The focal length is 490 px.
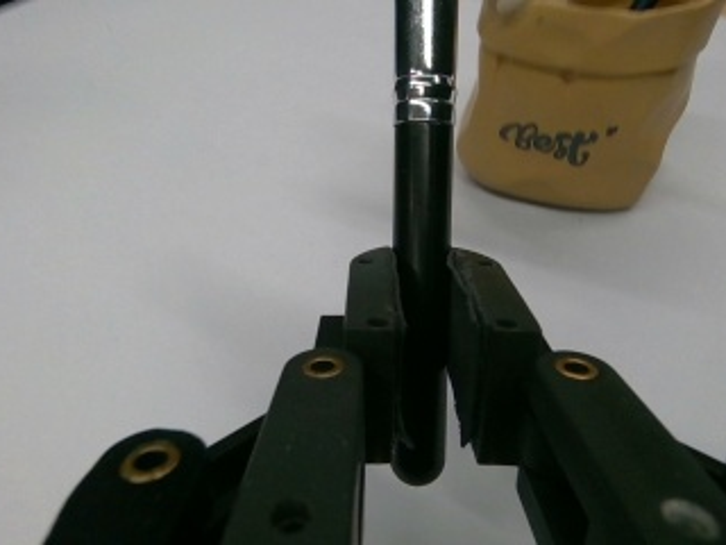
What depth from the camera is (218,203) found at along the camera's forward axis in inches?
9.01

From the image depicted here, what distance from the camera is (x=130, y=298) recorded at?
0.19 meters

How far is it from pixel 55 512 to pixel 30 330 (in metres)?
0.08

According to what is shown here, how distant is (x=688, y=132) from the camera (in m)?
0.23

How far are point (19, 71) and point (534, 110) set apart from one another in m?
0.38

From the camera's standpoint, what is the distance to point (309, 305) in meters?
0.18

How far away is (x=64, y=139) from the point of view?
0.950 ft

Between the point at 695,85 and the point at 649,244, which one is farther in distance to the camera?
the point at 695,85

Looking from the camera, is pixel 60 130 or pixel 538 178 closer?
pixel 538 178

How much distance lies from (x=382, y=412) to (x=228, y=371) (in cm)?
10.6

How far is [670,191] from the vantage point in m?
0.20

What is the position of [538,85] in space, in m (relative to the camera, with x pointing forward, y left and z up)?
(0.163, -0.059, 0.063)

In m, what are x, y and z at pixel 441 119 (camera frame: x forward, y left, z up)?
(0.082, -0.013, 0.026)

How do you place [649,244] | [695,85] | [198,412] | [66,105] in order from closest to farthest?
[198,412], [649,244], [695,85], [66,105]

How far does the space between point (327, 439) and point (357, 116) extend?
0.781 feet

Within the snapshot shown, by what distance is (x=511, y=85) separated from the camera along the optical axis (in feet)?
0.56

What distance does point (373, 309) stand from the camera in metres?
0.07
